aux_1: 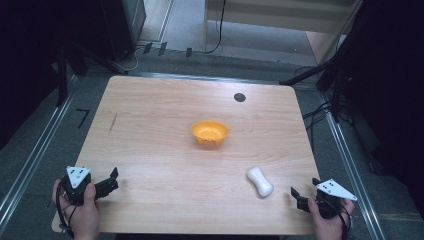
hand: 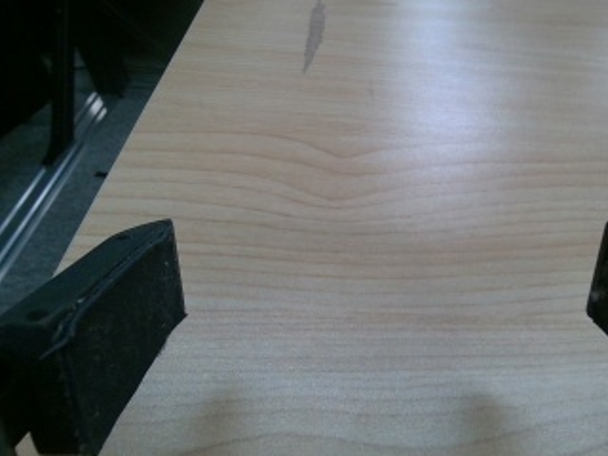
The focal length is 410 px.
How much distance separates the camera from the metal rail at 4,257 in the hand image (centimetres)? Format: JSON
{"estimate_cm": 129.9}
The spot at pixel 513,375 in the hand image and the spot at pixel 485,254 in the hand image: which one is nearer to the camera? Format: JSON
{"estimate": "spot at pixel 513,375 in the hand image"}
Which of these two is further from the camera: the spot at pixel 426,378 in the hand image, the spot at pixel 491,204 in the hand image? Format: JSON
{"estimate": "spot at pixel 491,204 in the hand image"}
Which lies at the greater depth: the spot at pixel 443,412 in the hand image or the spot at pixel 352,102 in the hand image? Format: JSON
{"estimate": "spot at pixel 352,102 in the hand image"}
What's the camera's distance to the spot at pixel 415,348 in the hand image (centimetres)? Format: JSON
{"estimate_cm": 13.6}
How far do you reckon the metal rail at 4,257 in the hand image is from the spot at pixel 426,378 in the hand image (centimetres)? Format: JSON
{"estimate_cm": 148.9}
